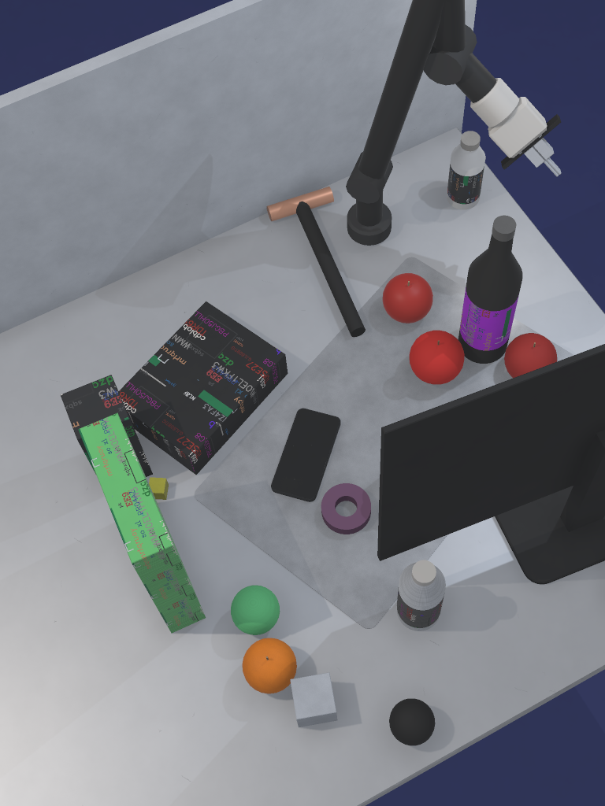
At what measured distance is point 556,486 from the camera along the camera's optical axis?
1.42 metres

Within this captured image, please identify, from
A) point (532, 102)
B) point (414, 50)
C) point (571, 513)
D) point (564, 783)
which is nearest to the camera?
point (414, 50)

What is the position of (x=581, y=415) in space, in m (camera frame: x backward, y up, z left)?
(-1.240, -0.015, -0.318)

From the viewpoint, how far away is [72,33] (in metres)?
3.10

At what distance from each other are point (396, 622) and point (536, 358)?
1.433 feet

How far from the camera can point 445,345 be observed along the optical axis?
160.3cm

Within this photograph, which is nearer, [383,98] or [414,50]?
[414,50]

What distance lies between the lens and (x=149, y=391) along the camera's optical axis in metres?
1.61

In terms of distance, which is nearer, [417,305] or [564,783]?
[417,305]

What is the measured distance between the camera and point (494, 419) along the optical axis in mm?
1153

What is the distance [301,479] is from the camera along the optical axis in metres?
1.59

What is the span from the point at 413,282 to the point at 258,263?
0.27 metres

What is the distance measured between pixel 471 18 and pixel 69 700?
3.837 feet

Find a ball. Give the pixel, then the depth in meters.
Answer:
(412, 722), 1.372 meters

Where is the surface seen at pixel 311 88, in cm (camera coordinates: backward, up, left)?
(-163.3, 47.2, -1.4)

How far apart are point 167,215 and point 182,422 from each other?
13.70 inches

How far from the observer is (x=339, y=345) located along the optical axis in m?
1.70

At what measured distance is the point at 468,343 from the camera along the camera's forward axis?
164.0 cm
